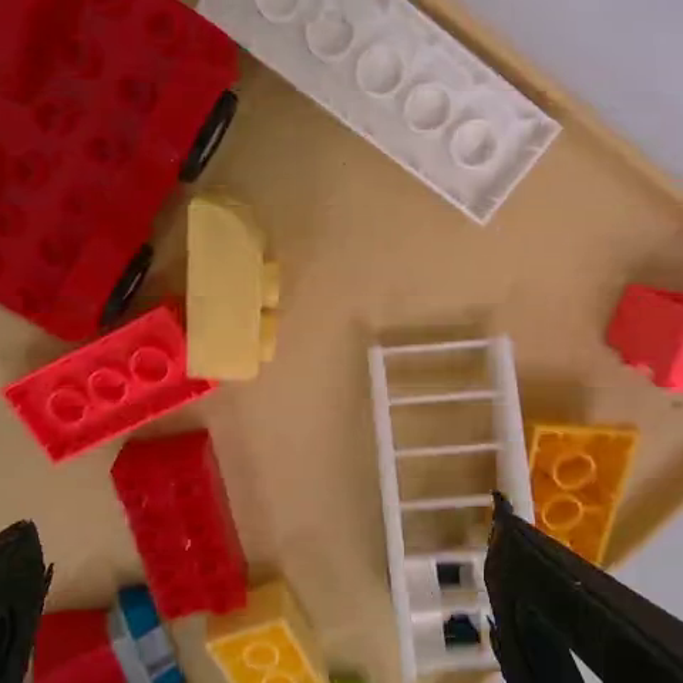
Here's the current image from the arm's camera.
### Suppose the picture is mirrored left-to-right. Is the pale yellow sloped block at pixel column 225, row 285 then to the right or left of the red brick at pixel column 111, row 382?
left

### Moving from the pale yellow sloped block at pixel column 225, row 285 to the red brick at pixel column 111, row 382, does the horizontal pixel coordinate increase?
no

